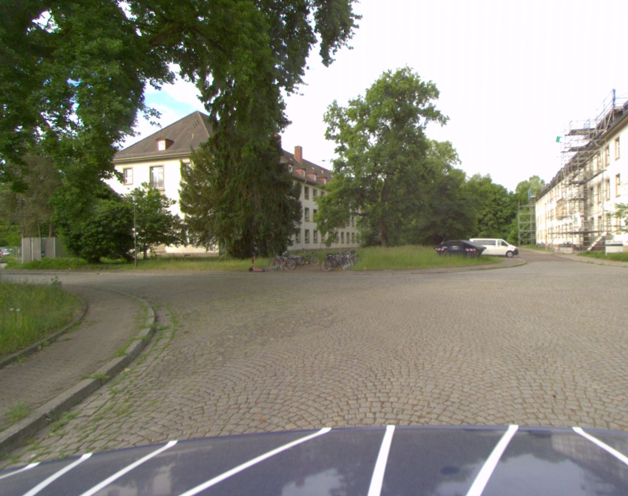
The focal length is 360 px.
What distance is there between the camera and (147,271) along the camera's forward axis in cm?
2831

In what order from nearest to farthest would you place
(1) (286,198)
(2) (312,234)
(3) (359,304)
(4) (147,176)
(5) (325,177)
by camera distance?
(3) (359,304) → (1) (286,198) → (4) (147,176) → (2) (312,234) → (5) (325,177)

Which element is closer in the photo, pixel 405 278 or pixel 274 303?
pixel 274 303

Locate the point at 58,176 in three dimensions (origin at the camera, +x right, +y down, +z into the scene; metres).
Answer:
(-5.07, -1.47, 8.82)

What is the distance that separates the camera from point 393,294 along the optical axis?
11.0 m

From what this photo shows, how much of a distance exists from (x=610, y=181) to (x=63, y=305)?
42.4 meters

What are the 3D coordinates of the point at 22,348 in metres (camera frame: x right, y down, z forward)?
(-4.40, 1.57, 6.86)

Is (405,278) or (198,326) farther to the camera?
(405,278)

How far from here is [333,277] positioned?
18461 millimetres

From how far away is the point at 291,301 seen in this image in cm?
1130

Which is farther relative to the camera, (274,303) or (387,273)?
(387,273)

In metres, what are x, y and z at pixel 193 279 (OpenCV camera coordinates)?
(-5.73, 1.61, 20.14)

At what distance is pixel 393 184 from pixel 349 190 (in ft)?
18.0

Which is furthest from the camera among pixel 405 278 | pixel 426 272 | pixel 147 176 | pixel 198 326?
pixel 147 176

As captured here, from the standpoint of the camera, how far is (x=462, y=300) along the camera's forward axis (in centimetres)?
924

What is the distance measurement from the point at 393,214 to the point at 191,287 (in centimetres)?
2741

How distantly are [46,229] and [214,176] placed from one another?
66.8 meters

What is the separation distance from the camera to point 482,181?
6242 centimetres

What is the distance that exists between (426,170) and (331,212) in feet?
38.7

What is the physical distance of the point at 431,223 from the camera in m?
56.7

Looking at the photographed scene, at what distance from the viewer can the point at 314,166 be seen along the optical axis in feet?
252

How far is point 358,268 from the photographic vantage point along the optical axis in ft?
71.5

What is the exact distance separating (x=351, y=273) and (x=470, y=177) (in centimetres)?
4719
